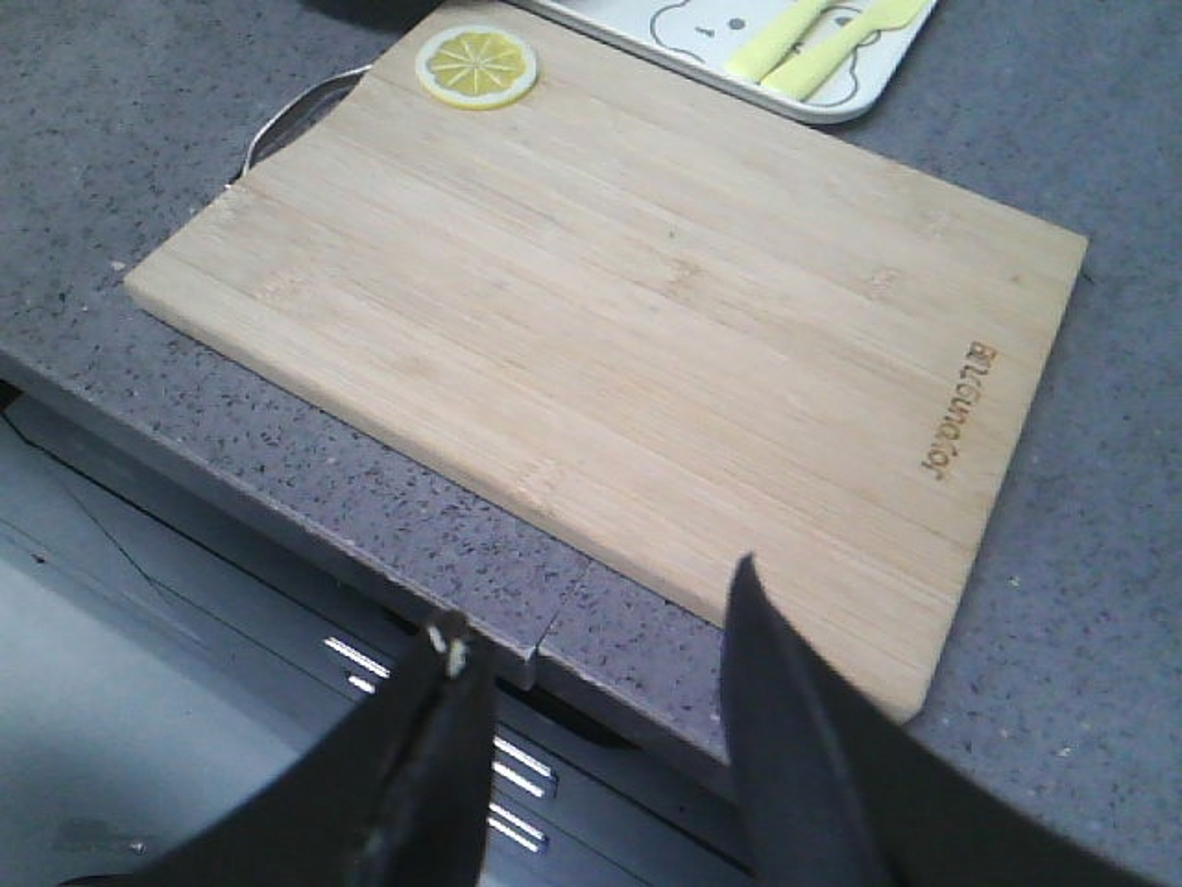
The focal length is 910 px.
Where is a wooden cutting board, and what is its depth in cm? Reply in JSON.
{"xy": [687, 328], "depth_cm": 36.3}
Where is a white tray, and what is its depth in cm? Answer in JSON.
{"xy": [687, 36], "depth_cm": 48.2}
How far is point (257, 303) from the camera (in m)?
0.36
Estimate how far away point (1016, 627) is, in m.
0.32
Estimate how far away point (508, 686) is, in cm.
38.8
